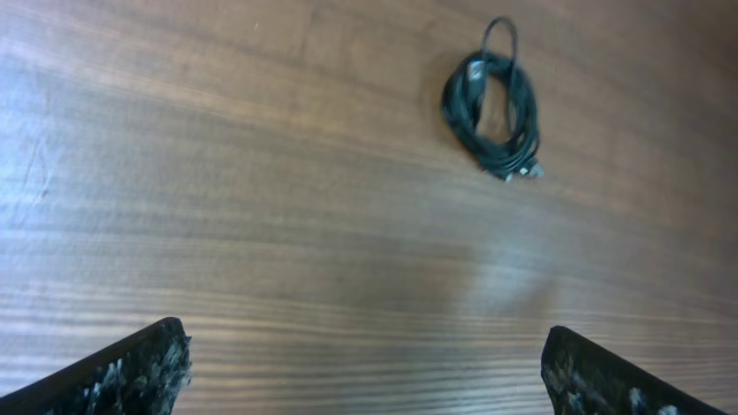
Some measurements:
Comparing how far the spot at pixel <580, 278> and the spot at pixel <307, 233> are from the camera, the nearer is the spot at pixel <307, 233>.
The camera sees the spot at pixel <594, 137> at a depth of 428 millimeters.
The spot at pixel <264, 69> sits 270 millimeters from the camera.
The distance between the lens and the spot at pixel <375, 178> is 304 millimeters.
Between the spot at pixel <605, 92> and the spot at pixel <370, 68>, the nearer to the camera turns out to be the spot at pixel <370, 68>.
A string stretched from the spot at pixel <605, 92> to the spot at pixel <370, 68> would measure 312 millimeters.
